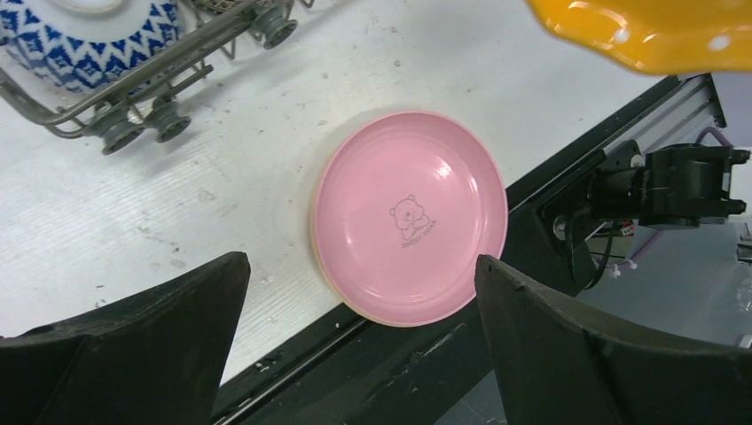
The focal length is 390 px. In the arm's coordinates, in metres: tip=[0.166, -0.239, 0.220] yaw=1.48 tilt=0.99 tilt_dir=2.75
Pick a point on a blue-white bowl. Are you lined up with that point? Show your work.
Blue-white bowl: pixel (79, 42)
Going straight down, the gripper lands at: (274, 243)
Error right in the image ≈ -0.131 m
Error up in the image ≈ 0.129 m
Image right, in the arm's axes = (cos(yaw), sin(yaw)) = (cos(1.48), sin(1.48)) = (0.091, 0.996)
Image up, in the arm's axes = (-sin(yaw), cos(yaw)) = (-0.996, 0.091)
Move = error right * image right + error up * image up = -0.131 * (0.091, 0.996) + 0.129 * (-0.996, 0.091) = (-0.140, -0.119) m
New position = tip + move = (0.166, -0.239) + (-0.140, -0.119) = (0.026, -0.358) m
Length of the move = sqrt((-0.140)^2 + (-0.119)^2) = 0.184 m
Lined up (within 0.02 m)? 0.184 >= 0.02, so no
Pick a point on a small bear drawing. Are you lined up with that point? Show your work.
Small bear drawing: pixel (411, 219)
Going straight down, the gripper lands at: (274, 243)
Error right in the image ≈ 0.131 m
Error up in the image ≈ 0.024 m
Image right, in the arm's axes = (cos(yaw), sin(yaw)) = (cos(1.48), sin(1.48)) = (0.091, 0.996)
Image up, in the arm's axes = (-sin(yaw), cos(yaw)) = (-0.996, 0.091)
Move = error right * image right + error up * image up = 0.131 * (0.091, 0.996) + 0.024 * (-0.996, 0.091) = (-0.012, 0.133) m
New position = tip + move = (0.166, -0.239) + (-0.012, 0.133) = (0.154, -0.106) m
Length of the move = sqrt((-0.012)^2 + 0.133^2) = 0.134 m
Lined up (within 0.02 m)? 0.134 >= 0.02, so no
